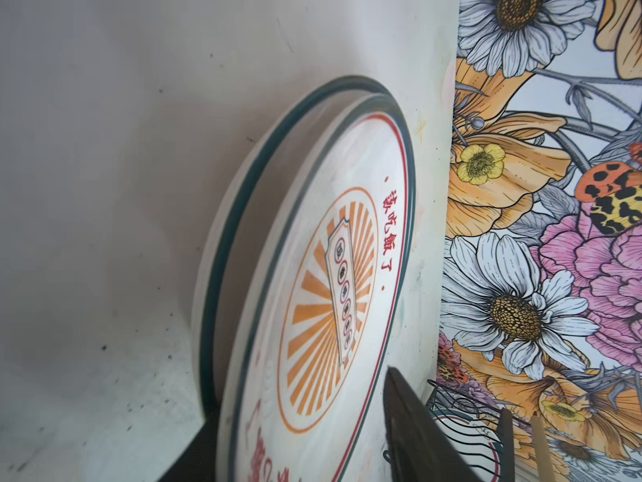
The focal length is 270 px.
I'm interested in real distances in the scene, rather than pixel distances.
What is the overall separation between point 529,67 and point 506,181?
131mm

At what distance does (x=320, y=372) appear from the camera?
0.14 m

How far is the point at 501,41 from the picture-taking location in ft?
0.96

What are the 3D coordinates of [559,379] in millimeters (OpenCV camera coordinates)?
(455, 246, 523)

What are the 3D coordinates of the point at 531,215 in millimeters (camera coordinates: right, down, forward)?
(296, -35, 380)

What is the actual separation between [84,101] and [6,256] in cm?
4.0

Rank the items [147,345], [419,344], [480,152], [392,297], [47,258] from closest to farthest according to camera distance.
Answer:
[47,258] < [147,345] < [392,297] < [480,152] < [419,344]

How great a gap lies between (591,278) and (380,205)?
0.41m

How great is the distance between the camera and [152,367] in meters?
0.10

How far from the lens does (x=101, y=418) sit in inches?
3.54

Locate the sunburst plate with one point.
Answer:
(321, 292)

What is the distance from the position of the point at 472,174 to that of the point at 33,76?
444 mm

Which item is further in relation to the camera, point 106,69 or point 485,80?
point 485,80

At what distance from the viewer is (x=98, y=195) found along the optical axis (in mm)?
75

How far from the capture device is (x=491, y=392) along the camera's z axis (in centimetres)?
67.4

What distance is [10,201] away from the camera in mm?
63

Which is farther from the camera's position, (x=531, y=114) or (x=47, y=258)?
(x=531, y=114)

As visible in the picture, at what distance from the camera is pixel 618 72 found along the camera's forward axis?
0.26 metres
